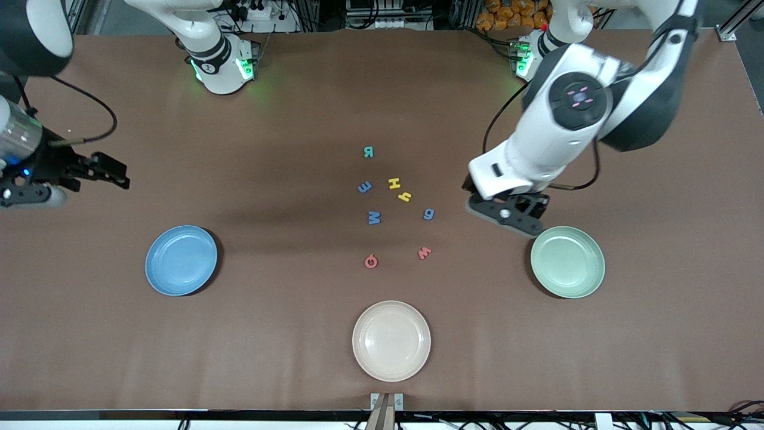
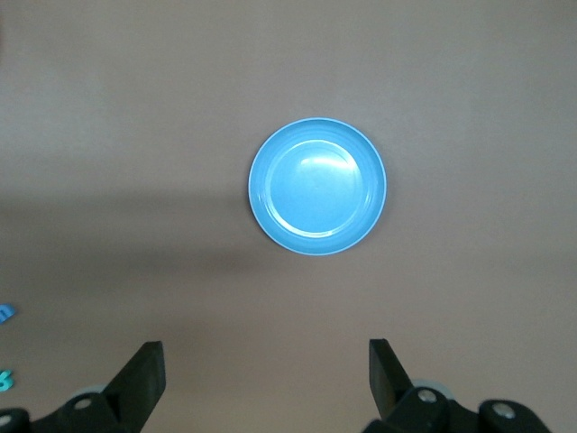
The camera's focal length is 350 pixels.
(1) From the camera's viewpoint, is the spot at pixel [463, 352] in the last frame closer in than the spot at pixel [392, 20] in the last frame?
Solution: No
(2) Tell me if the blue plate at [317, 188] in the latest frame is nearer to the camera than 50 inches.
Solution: Yes
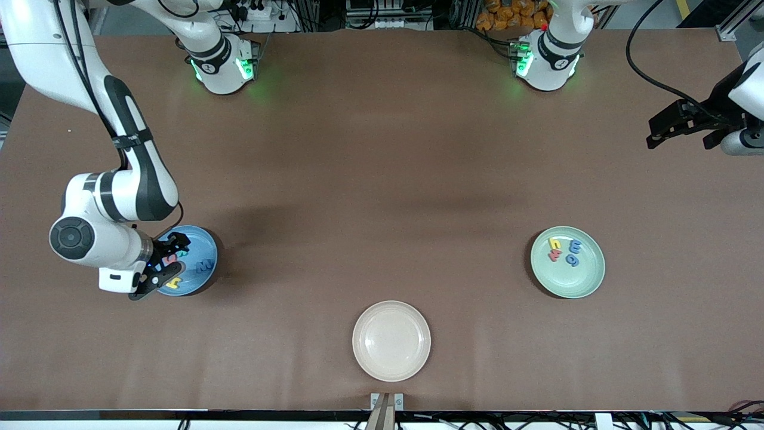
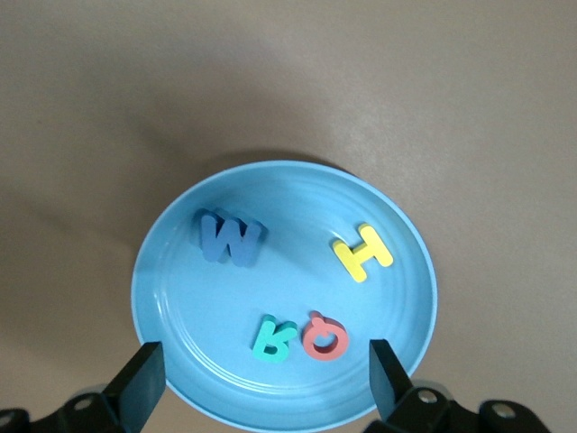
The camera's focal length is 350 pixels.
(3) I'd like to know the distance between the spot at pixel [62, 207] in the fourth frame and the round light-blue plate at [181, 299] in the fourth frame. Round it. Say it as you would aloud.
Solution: Four inches
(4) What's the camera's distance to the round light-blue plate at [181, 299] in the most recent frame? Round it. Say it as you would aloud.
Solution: Nine inches
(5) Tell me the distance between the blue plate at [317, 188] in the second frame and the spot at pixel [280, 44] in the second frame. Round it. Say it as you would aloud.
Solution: Eight inches
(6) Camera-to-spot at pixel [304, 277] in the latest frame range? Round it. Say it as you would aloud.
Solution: Nine inches
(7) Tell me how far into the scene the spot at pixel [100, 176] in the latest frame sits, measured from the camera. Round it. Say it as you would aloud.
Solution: Nine inches
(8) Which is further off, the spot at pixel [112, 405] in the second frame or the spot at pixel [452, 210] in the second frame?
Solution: The spot at pixel [452, 210] in the second frame
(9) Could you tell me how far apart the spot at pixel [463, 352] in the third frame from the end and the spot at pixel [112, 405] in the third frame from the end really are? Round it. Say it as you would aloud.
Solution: Twenty-three inches
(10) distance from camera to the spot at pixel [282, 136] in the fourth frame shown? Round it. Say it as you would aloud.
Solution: Nine inches
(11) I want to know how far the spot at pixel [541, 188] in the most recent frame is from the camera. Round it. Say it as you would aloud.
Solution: Nine inches
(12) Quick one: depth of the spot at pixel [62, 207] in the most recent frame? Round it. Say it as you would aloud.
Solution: Nine inches
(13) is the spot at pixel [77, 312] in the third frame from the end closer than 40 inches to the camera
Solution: Yes
